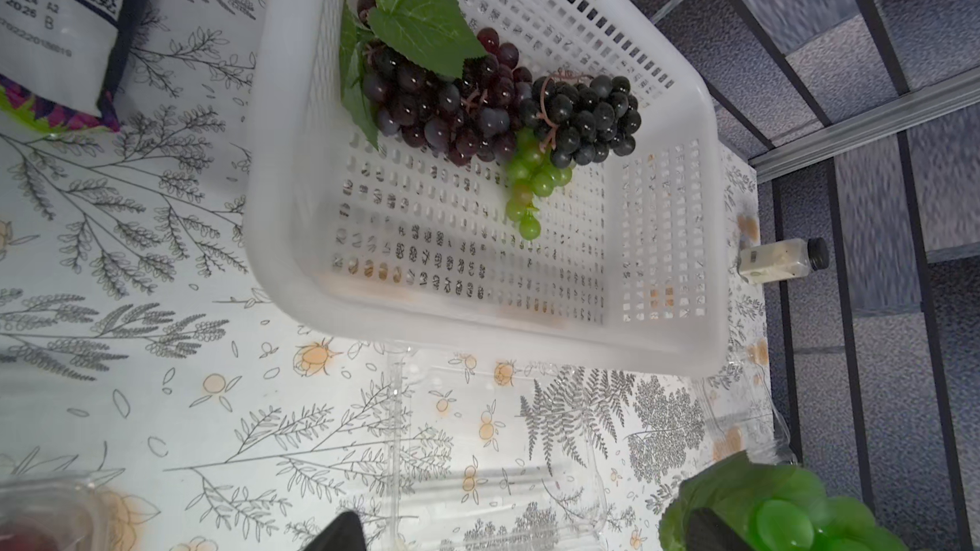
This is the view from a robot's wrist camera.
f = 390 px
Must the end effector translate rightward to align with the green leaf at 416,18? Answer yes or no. No
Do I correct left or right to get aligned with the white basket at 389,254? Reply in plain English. To reach the white basket at 389,254, the hand has to go left.
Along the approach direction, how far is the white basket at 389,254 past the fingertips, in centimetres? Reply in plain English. The gripper's remaining advance to be level with the white basket at 389,254 is 19.1 centimetres.
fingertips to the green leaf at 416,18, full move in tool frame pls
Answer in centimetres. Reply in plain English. Using the gripper's own axes, the move from the fingertips to the green leaf at 416,18 is 6.3 centimetres left, 12.7 centimetres up and 22.3 centimetres forward.
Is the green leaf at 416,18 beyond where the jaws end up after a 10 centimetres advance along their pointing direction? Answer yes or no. Yes
